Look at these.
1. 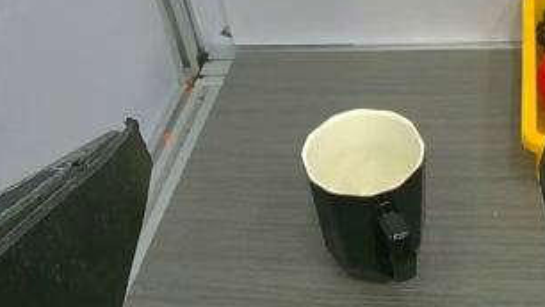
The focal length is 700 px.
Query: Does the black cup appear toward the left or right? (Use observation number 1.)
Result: right
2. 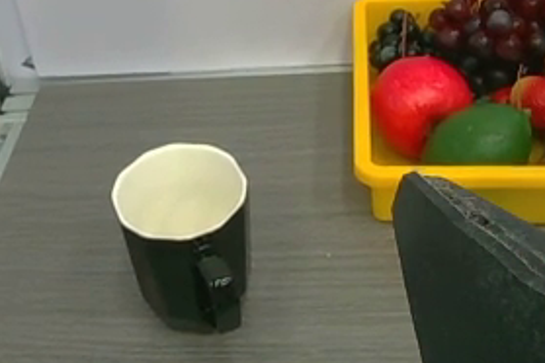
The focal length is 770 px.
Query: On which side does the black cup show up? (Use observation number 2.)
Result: left
